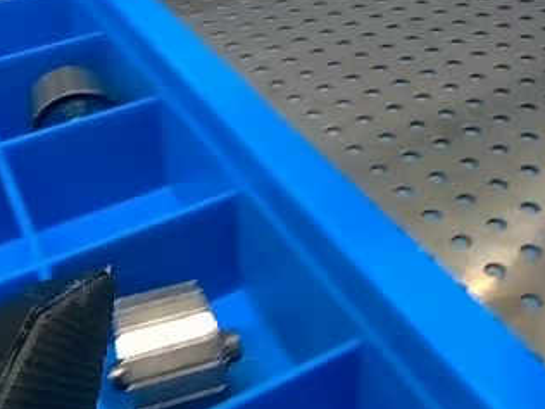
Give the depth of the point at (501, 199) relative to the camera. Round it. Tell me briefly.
Measured from the camera, the point at (501, 199) is 24 cm away.
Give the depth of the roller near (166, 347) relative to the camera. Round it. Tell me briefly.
Measured from the camera, the roller near (166, 347) is 16 cm away.
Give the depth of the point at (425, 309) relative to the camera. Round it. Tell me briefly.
Measured from the camera, the point at (425, 309) is 12 cm away.
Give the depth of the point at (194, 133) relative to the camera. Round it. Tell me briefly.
Measured from the camera, the point at (194, 133) is 19 cm away.
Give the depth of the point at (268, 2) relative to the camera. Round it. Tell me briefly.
Measured from the camera, the point at (268, 2) is 36 cm away.
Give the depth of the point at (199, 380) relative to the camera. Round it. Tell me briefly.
Measured from the camera, the point at (199, 380) is 16 cm away.
